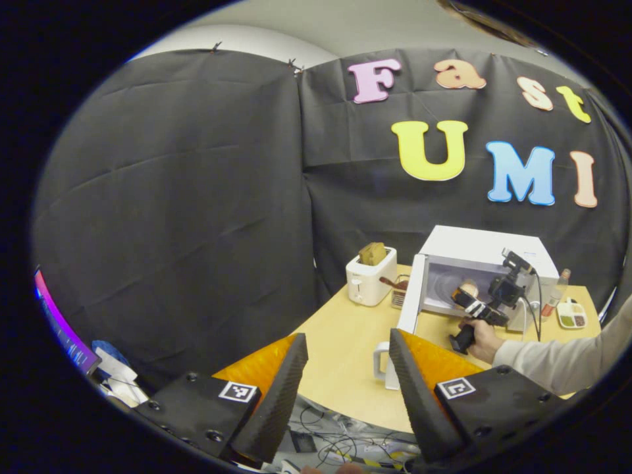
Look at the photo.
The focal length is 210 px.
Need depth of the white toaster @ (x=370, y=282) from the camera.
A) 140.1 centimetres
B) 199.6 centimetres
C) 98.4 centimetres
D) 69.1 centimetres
D

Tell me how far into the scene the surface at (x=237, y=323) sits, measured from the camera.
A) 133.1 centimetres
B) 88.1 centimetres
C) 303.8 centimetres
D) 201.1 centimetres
B

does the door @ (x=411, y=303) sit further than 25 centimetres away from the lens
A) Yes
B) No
A

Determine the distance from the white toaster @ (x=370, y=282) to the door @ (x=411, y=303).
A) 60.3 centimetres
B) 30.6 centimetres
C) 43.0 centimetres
B

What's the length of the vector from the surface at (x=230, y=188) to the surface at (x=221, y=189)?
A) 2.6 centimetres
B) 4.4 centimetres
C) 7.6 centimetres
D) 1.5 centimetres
B

